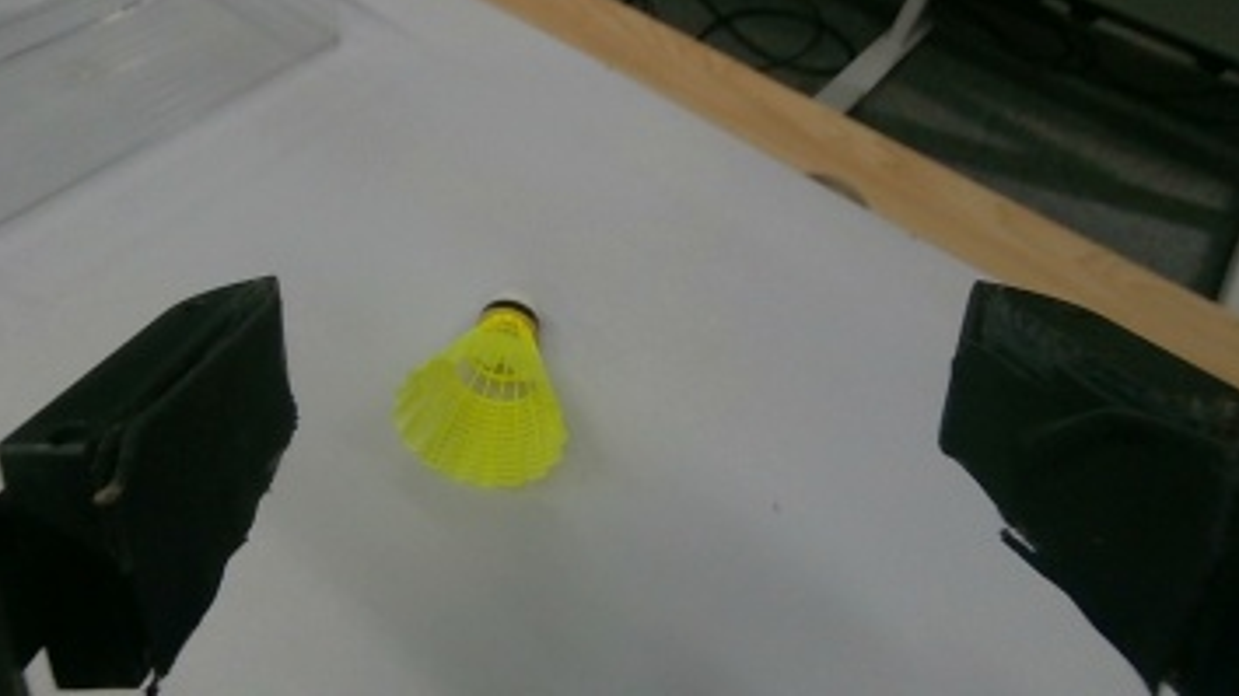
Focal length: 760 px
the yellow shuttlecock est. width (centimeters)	6
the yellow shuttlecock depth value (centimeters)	30
